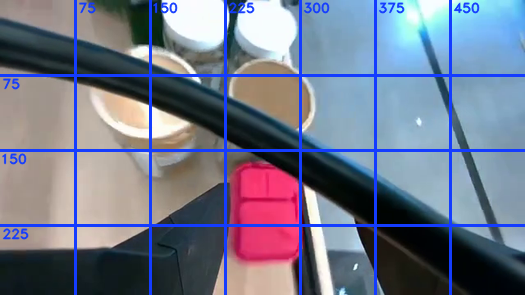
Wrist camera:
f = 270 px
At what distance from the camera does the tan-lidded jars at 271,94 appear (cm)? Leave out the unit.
17

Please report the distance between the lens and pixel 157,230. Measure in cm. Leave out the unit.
7

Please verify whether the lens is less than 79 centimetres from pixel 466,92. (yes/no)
No.

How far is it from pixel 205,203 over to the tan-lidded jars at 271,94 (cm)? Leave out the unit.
10

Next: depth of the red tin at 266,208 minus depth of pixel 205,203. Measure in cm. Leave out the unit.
9

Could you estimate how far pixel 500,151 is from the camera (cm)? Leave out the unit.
166

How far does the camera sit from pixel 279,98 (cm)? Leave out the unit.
17

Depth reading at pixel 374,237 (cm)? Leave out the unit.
9

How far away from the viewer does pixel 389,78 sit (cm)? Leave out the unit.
159

